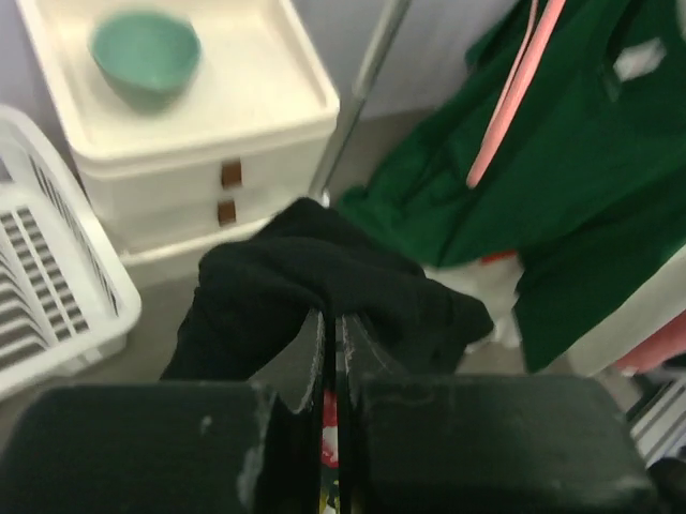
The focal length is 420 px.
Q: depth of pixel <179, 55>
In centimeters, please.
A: 45.1 centimeters
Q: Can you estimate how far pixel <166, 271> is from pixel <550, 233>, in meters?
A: 0.484 meters
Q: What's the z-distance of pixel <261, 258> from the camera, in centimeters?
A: 15.8 centimeters
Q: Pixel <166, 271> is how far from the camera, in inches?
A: 20.7 inches
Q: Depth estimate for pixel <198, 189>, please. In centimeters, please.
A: 43.3 centimeters
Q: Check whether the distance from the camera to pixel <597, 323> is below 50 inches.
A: yes
